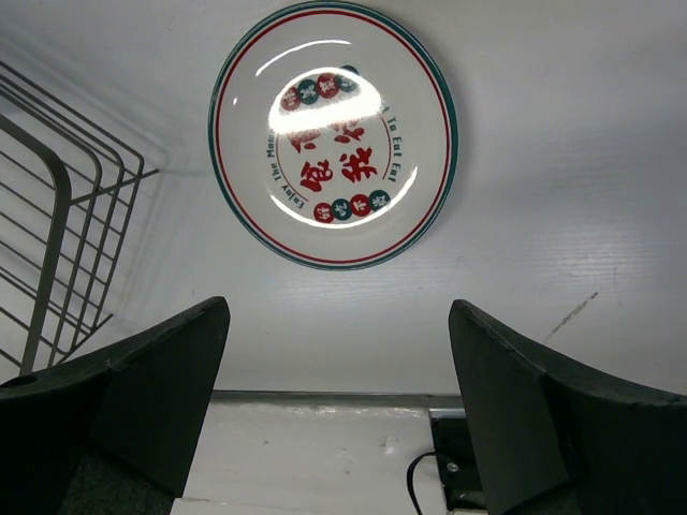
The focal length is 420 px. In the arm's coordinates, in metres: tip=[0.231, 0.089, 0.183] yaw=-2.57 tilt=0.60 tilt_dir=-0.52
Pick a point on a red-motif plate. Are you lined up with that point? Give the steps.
Red-motif plate: pixel (336, 134)
Going straight down, the gripper lands at: (410, 208)
Gap right in the picture ≈ -0.055 m
Gap up in the picture ≈ 0.049 m
Picture right, in the arm's axes = (cos(yaw), sin(yaw)) = (cos(-2.57), sin(-2.57)) = (-0.841, -0.541)
Picture up, in the arm's axes = (-sin(yaw), cos(yaw)) = (0.541, -0.841)
Move = gap right · picture right + gap up · picture up = -0.055 · (-0.841, -0.541) + 0.049 · (0.541, -0.841) = (0.073, -0.011) m
Goal = tip + move = (0.231, 0.089) + (0.073, -0.011) = (0.304, 0.078) m
Length of the move = √(0.073² + (-0.011)²) = 0.074 m
Lined up (within 0.02 m)? 0.074 ≥ 0.02, so no
